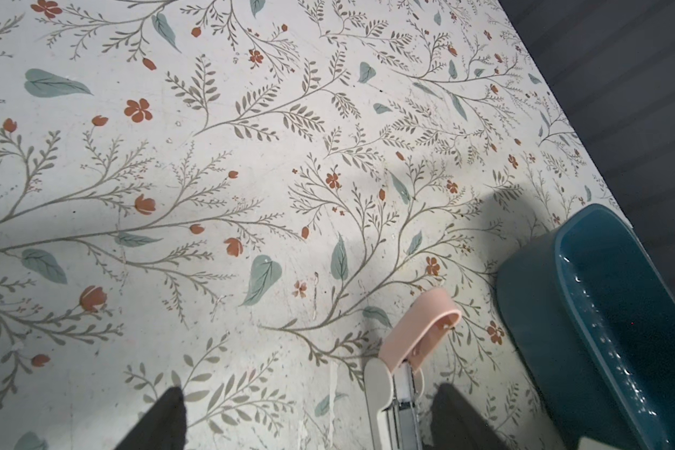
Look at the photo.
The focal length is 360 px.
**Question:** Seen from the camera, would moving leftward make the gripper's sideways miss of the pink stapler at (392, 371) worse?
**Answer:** yes

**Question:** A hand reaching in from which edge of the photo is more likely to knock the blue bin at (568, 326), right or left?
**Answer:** right

